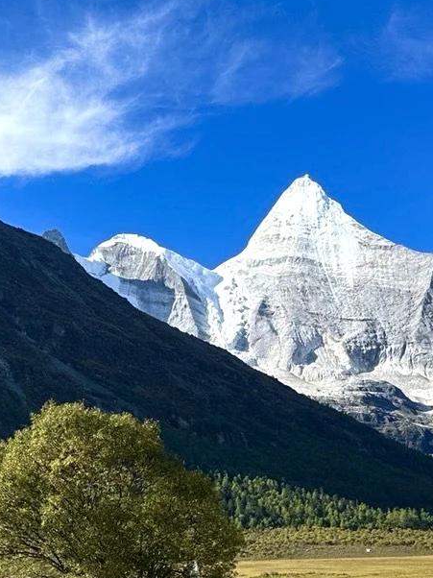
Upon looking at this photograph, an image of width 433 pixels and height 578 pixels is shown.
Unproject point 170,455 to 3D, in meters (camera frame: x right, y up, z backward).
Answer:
(-1.95, -7.12, -34.23)

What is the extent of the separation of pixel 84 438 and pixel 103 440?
2.29 ft

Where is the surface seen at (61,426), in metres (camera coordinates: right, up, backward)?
(-5.95, -5.45, -31.32)

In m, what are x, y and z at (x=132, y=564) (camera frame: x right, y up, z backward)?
(-3.04, -10.00, -29.03)

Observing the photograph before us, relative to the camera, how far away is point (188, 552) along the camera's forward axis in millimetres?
30221

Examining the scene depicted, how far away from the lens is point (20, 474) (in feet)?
97.6

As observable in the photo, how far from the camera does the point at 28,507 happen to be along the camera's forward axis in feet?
98.2

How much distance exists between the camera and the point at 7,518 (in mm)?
29605

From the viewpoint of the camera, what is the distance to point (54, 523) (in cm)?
2912

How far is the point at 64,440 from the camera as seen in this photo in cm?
3093

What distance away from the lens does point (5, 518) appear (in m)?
29.6

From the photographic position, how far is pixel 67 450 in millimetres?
30573

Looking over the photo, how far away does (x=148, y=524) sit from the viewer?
29.1 m
